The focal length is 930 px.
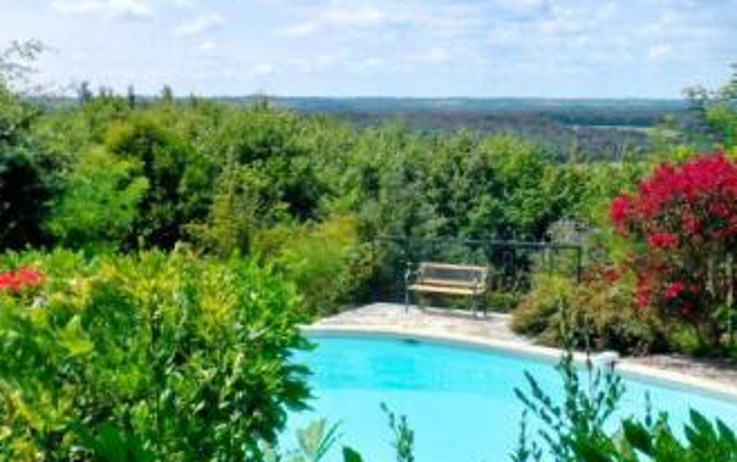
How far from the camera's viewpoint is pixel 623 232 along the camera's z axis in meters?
11.6

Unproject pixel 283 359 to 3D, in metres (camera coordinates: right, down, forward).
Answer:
(-0.36, 0.54, 3.98)

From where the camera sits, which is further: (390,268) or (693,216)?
(390,268)

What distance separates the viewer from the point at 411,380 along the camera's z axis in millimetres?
11579

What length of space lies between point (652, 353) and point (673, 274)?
1048 millimetres

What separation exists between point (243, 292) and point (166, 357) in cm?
125

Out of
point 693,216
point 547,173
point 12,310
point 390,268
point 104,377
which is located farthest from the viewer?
point 547,173

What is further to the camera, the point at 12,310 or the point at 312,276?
the point at 312,276

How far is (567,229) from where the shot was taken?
618 inches

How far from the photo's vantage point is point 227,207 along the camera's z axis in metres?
14.3

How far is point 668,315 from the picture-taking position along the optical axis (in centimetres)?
1136

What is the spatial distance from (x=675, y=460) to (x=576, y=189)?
1913 cm

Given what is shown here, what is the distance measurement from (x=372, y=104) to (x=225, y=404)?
62247 millimetres

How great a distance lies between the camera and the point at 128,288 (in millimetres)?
3379

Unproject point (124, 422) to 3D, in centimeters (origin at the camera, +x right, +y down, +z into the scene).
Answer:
(-58, 45, 222)

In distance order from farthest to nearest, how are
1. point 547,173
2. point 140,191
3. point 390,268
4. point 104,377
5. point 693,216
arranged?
1. point 547,173
2. point 390,268
3. point 140,191
4. point 693,216
5. point 104,377

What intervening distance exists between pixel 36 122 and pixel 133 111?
254 inches

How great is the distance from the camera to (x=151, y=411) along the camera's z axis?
2215 millimetres

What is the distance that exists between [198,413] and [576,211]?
16184mm

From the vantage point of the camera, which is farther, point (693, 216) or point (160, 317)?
point (693, 216)

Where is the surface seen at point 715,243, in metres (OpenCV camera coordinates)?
(4.07, 0.13, 11.05)

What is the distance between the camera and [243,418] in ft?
9.56

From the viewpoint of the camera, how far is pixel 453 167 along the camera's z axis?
20939 mm
